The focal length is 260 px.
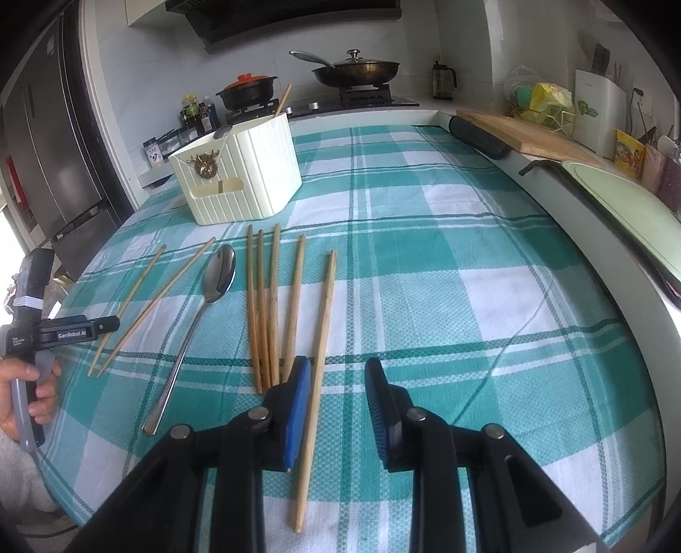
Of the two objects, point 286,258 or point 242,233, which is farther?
point 242,233

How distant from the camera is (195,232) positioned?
0.35 meters

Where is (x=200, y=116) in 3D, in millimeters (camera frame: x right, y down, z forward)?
(-649, -853, 911)

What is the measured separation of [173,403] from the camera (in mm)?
166

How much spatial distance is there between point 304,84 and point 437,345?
4.250 feet

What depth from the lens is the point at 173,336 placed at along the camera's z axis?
0.702 ft

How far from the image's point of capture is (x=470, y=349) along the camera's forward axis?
0.17m

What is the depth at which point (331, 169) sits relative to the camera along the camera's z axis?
1.402 feet

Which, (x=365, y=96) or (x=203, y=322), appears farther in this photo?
(x=365, y=96)

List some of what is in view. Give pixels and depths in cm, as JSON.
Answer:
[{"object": "spoon", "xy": [217, 276], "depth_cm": 24.1}, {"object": "cream holder", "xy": [238, 179], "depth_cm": 29.2}, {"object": "teal plaid tablecloth", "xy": [425, 264], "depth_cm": 23.0}, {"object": "wok", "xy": [361, 71], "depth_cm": 62.2}, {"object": "cutting board", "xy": [527, 134], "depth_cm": 30.0}]

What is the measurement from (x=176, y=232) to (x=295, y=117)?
564 millimetres

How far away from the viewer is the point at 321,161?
468 mm

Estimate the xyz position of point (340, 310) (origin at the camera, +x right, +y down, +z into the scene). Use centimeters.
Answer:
(0.3, 1.3, 20.9)

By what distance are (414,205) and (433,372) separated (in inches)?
8.68

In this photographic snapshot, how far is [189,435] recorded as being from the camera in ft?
0.20

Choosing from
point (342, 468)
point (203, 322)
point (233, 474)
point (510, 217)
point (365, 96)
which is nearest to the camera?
point (233, 474)

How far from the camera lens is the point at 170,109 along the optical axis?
784 millimetres

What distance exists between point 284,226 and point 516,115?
79.9 cm
